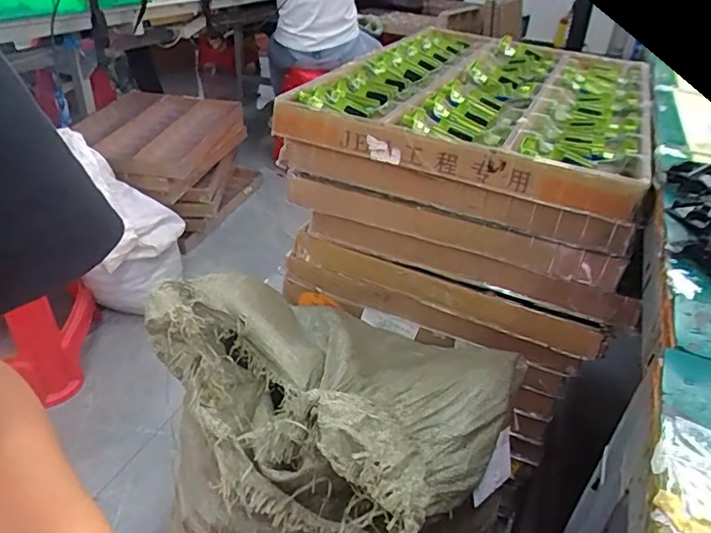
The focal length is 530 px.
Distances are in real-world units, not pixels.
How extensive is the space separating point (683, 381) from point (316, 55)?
190.5 centimetres

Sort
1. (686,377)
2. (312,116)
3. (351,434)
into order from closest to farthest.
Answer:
(686,377) < (351,434) < (312,116)

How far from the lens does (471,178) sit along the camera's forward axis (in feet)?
2.021

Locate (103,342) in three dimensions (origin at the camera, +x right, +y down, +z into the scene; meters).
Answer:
(-0.681, 0.205, 1.419)

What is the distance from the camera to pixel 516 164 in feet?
1.918

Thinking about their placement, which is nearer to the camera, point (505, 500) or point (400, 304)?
point (400, 304)

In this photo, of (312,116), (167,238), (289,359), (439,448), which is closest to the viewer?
(439,448)

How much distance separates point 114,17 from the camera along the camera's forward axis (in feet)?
5.184

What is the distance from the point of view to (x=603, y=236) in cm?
59.3

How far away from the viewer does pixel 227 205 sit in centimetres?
193.7

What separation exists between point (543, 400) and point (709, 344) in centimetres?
48.1

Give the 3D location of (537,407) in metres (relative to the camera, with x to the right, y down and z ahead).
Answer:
(0.270, 0.210, 0.780)

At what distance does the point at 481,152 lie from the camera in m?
0.597

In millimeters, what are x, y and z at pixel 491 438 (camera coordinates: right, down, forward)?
(145, 184, 561)

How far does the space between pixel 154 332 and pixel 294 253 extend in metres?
0.286

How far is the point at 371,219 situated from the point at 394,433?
0.325 meters

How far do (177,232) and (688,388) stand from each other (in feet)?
4.508

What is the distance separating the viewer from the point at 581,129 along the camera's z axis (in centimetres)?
71.5

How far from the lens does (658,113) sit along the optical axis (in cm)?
74.8

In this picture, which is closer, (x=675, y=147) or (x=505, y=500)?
(x=675, y=147)

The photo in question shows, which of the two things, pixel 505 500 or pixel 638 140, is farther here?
pixel 505 500

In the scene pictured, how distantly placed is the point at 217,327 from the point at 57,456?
41.2 cm

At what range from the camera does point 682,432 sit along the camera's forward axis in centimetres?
26.2
